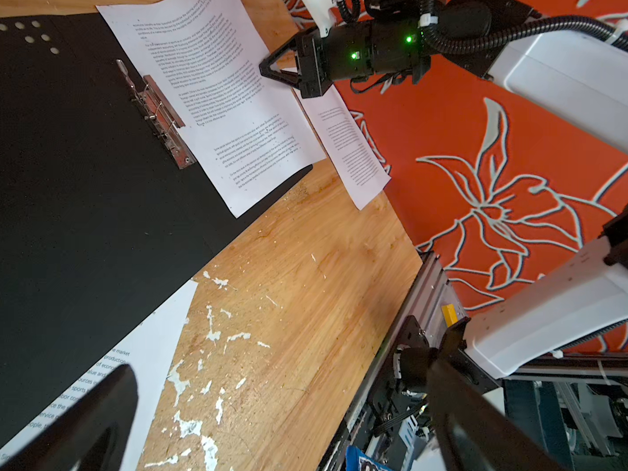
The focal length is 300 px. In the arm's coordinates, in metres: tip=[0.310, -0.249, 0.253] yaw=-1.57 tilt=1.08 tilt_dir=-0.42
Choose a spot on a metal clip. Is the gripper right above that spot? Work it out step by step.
Metal clip: at (154, 105)
Going straight down, the gripper lands at: (113, 374)
Offset right in the picture ≈ -0.018 m (measured in the arm's xy plane; from this camera angle, the point appears right of the landing spot)
Offset up in the picture ≈ 0.278 m
Picture right, in the arm's axes = (cos(yaw), sin(yaw)) = (cos(-1.57), sin(-1.57)) = (0.001, -1.000)
Picture up, in the arm's axes = (-sin(yaw), cos(yaw)) = (1.000, 0.001)
Move = offset right × picture right + offset up × picture up = -0.018 × (0.001, -1.000) + 0.278 × (1.000, 0.001) = (0.278, 0.018) m
New position = tip + move = (0.310, -0.249) + (0.278, 0.018) = (0.588, -0.231) m
Length of the move = √(0.278² + 0.018²) = 0.279 m
Lined up (within 0.02 m)? 0.279 ≥ 0.02, so no
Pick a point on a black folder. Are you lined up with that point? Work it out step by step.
Black folder: at (32, 222)
Going straight down, the gripper lands at: (113, 374)
Offset right in the picture ≈ -0.091 m
Offset up in the picture ≈ 0.112 m
Picture right, in the arm's axes = (cos(yaw), sin(yaw)) = (cos(-1.57), sin(-1.57)) = (0.001, -1.000)
Picture up, in the arm's axes = (-sin(yaw), cos(yaw)) = (1.000, 0.001)
Move = offset right × picture right + offset up × picture up = -0.091 × (0.001, -1.000) + 0.112 × (1.000, 0.001) = (0.112, 0.091) m
New position = tip + move = (0.310, -0.249) + (0.112, 0.091) = (0.422, -0.158) m
Length of the move = √(0.112² + 0.091²) = 0.144 m
Lined up (within 0.02 m)? 0.144 ≥ 0.02, so no
